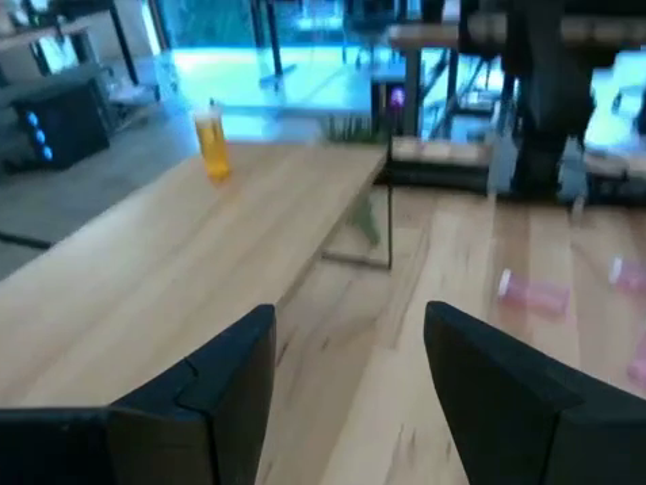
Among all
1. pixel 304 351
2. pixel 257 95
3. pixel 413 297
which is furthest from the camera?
pixel 257 95

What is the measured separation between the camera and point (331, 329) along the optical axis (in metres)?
0.44

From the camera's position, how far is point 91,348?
0.775 ft

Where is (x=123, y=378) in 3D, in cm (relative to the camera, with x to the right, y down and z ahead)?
(-10.1, 6.9, 21.7)

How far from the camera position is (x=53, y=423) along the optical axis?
3.5 centimetres

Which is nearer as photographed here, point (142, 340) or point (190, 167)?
point (142, 340)

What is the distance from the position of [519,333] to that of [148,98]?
4369 millimetres

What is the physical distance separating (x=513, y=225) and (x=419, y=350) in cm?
25.4

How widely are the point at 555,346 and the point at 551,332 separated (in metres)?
0.02

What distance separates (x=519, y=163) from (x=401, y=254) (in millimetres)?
226

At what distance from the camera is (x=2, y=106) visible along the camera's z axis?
9.108 ft

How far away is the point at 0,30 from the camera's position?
284.5 cm

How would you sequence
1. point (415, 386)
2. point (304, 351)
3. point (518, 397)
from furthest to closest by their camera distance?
point (304, 351), point (415, 386), point (518, 397)

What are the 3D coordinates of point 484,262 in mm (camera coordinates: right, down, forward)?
(186, 23, 513)

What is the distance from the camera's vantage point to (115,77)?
4.11m

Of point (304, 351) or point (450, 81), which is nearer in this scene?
point (304, 351)

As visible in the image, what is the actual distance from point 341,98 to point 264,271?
3.66m

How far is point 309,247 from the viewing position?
30.3 cm

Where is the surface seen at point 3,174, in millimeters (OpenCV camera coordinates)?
(-2249, -481, 2991)

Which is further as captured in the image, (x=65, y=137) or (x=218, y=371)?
(x=65, y=137)

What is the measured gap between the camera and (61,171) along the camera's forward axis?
2.97 meters

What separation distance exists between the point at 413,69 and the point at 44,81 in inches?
107.35

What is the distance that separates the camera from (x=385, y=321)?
1.458 ft
